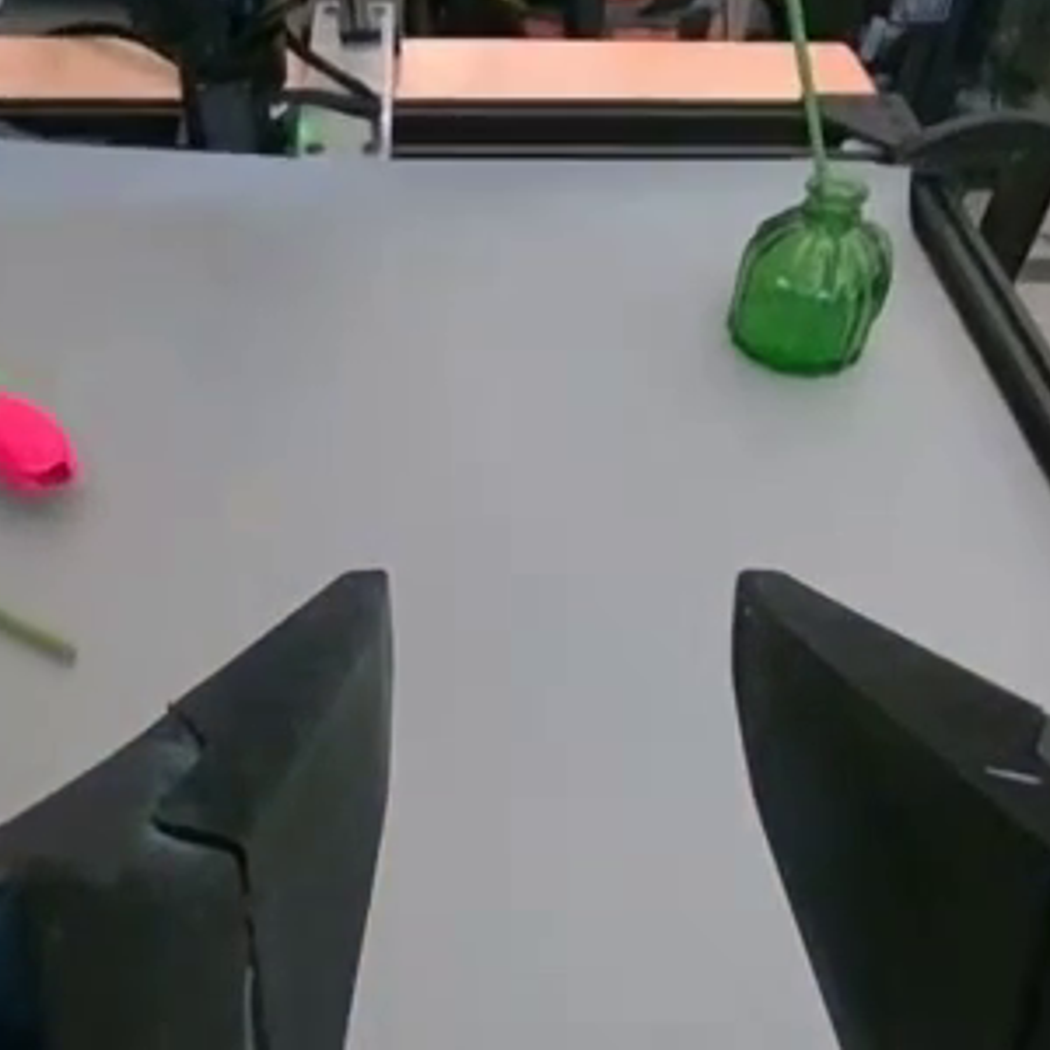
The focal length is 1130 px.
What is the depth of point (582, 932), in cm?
33.5
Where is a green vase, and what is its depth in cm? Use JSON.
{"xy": [817, 257], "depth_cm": 48.9}
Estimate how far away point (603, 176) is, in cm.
61.2
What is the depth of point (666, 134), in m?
0.644
